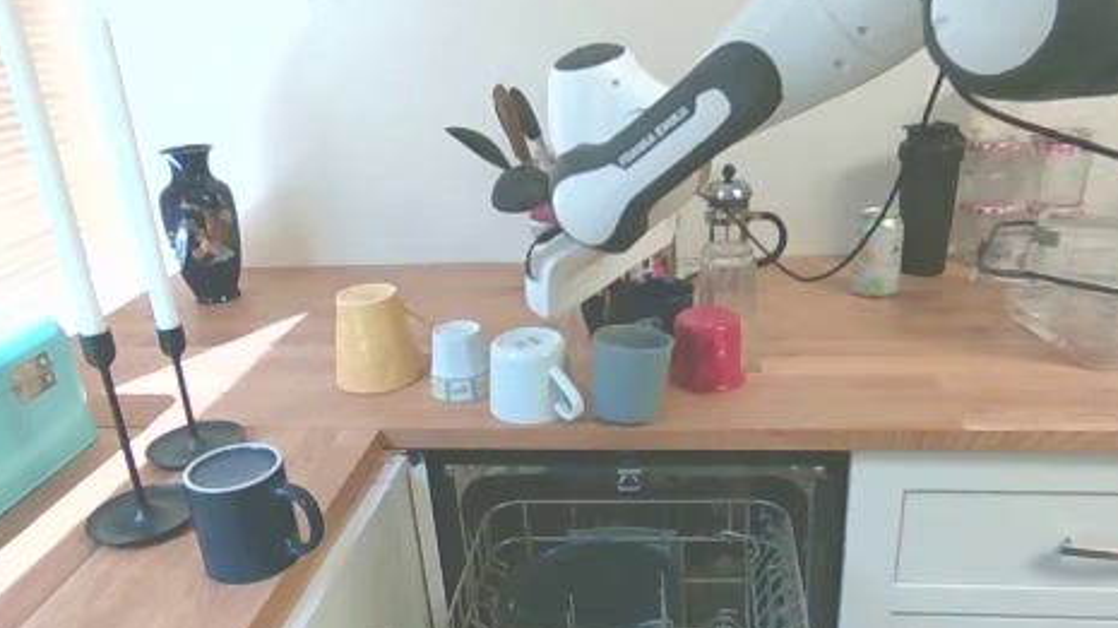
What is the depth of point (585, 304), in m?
1.056
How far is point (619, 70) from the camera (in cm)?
85.6
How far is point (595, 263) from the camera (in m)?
0.998
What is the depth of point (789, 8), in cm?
65.0
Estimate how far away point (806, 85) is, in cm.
66.8
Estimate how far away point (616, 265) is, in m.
1.024
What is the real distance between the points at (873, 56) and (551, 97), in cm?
32.5
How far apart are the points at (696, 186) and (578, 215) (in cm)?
12.2
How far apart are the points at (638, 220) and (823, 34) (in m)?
0.211
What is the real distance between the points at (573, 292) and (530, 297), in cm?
4.6
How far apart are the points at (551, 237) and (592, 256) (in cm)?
6.1
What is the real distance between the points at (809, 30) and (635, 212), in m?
0.200
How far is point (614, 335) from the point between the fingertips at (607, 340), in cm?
1.2
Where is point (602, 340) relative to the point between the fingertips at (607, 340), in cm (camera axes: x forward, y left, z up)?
-2.0, 0.7, -0.1
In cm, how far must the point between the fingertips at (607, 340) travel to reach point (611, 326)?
2.2
